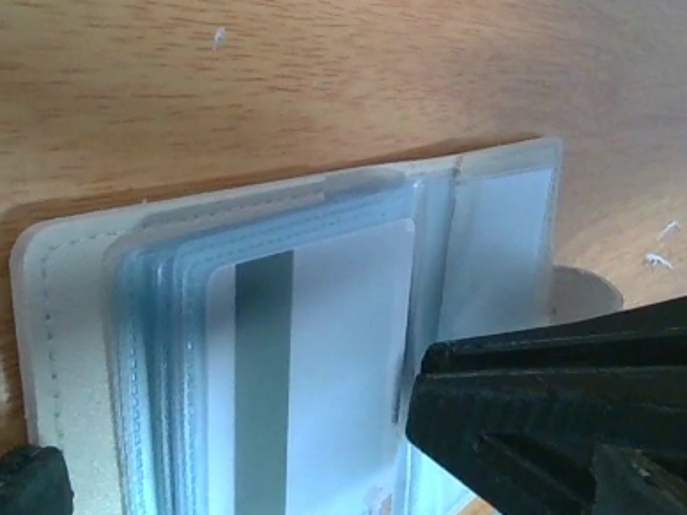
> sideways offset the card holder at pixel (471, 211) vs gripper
right: 3.4 cm
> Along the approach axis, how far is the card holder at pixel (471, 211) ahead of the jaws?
8.4 cm
